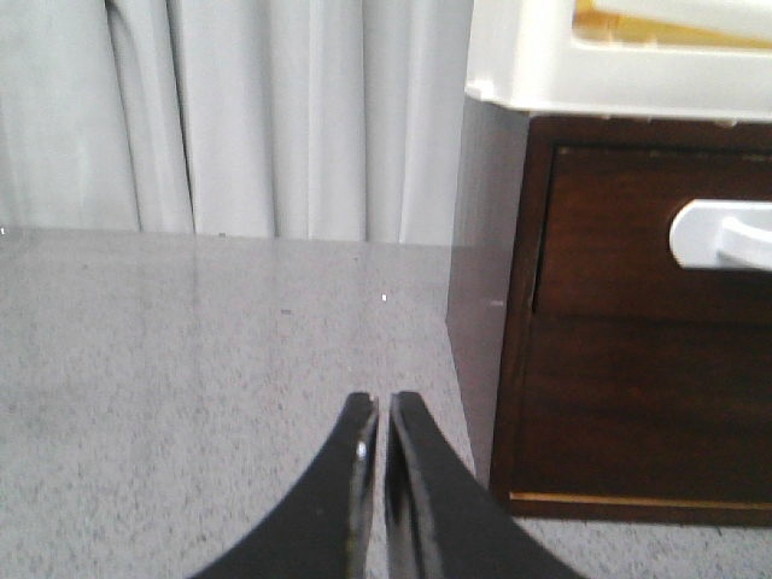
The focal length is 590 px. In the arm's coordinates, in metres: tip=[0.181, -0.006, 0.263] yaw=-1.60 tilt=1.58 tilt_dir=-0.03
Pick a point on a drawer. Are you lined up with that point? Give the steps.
Drawer: pixel (615, 199)
Going straight down, the gripper lands: below the picture
Offset right in the picture ≈ 0.105 m
Offset up in the picture ≈ 0.163 m
Picture right, in the arm's axes = (cos(yaw), sin(yaw)) = (cos(-1.60), sin(-1.60)) = (-0.029, -1.000)
Picture up, in the arm's axes = (-sin(yaw), cos(yaw)) = (1.000, -0.029)
Move = offset right × picture right + offset up × picture up = 0.105 × (-0.029, -1.000) + 0.163 × (1.000, -0.029) = (0.160, -0.110) m
New position = tip + move = (0.181, -0.006) + (0.160, -0.110) = (0.341, -0.116) m
Length of the move = √(0.160² + (-0.110)²) = 0.194 m
Lined up (within 0.02 m)? 0.194 ≥ 0.02, so no
